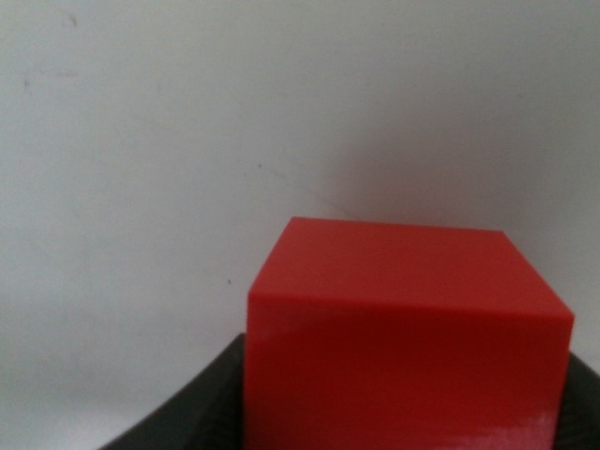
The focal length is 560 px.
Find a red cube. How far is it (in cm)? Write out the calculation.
Position in the image: (394, 331)
Opposite edges: (246, 333), (570, 333)
Span in the image = 570 - 246 = 324 px
Physical span: about 5.2 cm
Depth = focal length * physical span / span in the image = 560 * 5.2 / 324 = 9.0 cm
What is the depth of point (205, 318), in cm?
15.7
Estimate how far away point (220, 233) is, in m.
0.151
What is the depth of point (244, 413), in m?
0.094
